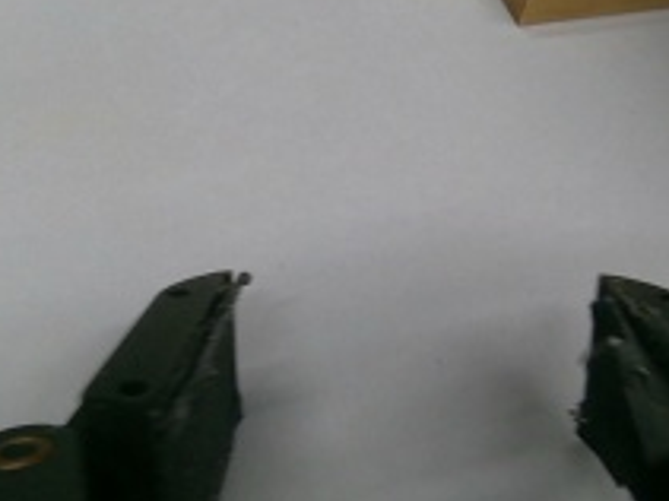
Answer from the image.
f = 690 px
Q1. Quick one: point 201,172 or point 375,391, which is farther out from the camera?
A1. That's point 201,172.

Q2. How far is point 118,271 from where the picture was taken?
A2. The depth is 124 mm.

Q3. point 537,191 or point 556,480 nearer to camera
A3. Point 556,480.

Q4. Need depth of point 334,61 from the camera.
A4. Roughly 157 mm.

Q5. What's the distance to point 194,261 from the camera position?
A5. Approximately 126 mm.

